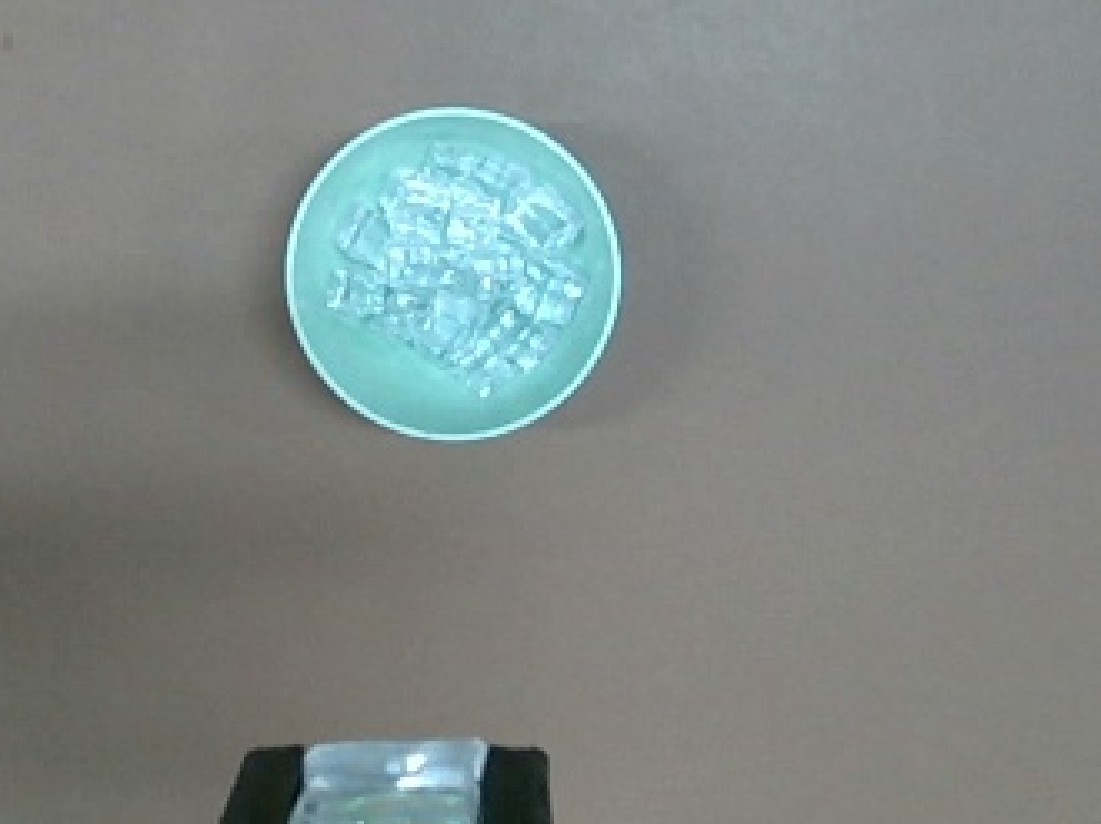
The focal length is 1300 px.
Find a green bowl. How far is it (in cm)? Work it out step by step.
Pixel: (372, 368)
Edges: (288, 273), (618, 273)
Span in the image = 618 − 288 = 330 px
True span ≈ 13.6 cm
Distance = focal length × true span ÷ span in the image = 1300 × 13.6 ÷ 330 = 53.6 cm
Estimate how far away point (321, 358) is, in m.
0.534
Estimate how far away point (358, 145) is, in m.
0.517
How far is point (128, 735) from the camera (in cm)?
61.0
